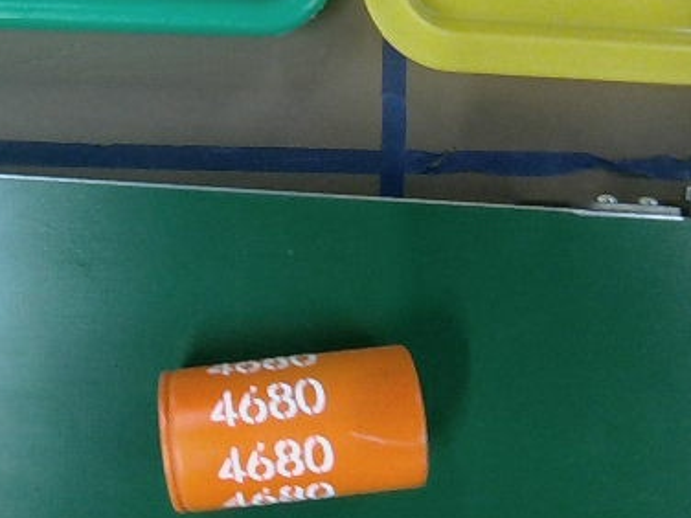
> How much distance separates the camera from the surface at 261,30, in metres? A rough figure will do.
0.32
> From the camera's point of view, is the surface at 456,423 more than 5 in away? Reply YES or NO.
YES
